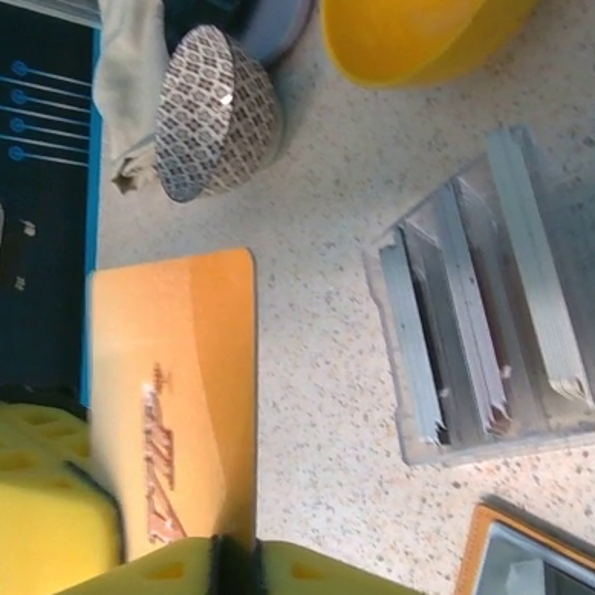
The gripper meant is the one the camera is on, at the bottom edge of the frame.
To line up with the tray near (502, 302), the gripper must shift right.
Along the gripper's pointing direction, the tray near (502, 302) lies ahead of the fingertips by 5.3in.
